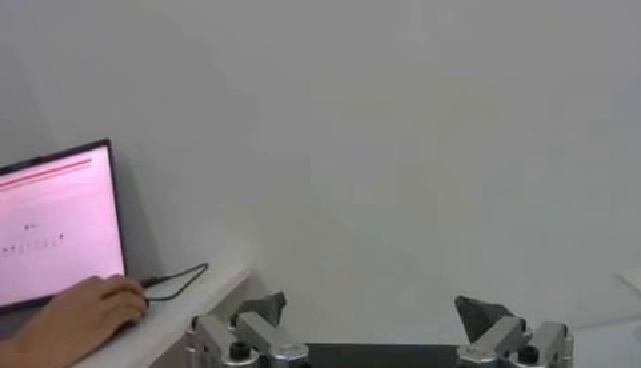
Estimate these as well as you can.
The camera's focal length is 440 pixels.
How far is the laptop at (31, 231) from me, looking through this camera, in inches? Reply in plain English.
About 29.7 in from the camera.

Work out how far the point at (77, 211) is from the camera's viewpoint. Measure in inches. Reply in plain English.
Estimated at 28.8 in.

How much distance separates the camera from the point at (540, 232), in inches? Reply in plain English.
I'd estimate 23.8 in.

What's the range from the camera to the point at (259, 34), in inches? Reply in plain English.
It's 26.2 in away.

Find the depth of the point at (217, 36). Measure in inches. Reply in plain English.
Roughly 26.8 in.

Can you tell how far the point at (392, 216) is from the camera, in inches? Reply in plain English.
That's 25.6 in.

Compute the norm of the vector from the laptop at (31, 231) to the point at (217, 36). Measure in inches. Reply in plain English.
Somewhere around 17.6 in.

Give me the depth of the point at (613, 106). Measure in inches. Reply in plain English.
22.1 in, roughly.

